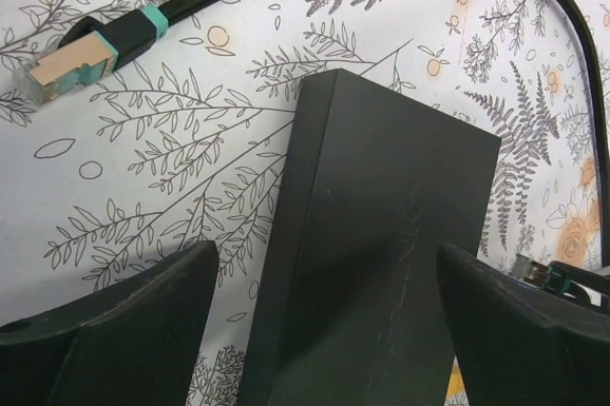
Looking at this frame, should the TCP go left to align with the dark box seen at (387, 177)?
1. No
2. Yes
Answer: 1
For this image, determine the depth of the dark box seen at (387, 177).
1. 30.3 cm
2. 16.2 cm
3. 8.7 cm
Answer: 2
